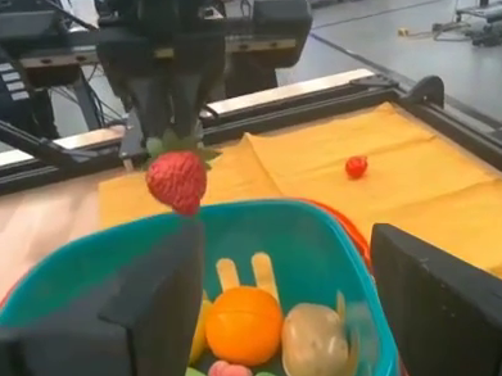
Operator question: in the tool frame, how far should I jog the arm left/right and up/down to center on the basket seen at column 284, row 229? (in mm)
right 11 mm, then down 83 mm

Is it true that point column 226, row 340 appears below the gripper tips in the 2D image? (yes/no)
yes

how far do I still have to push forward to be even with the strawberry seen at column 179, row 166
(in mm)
108 mm

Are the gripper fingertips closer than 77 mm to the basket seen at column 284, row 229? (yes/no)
no

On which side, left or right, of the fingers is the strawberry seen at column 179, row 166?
left

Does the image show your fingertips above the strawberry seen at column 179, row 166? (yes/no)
no

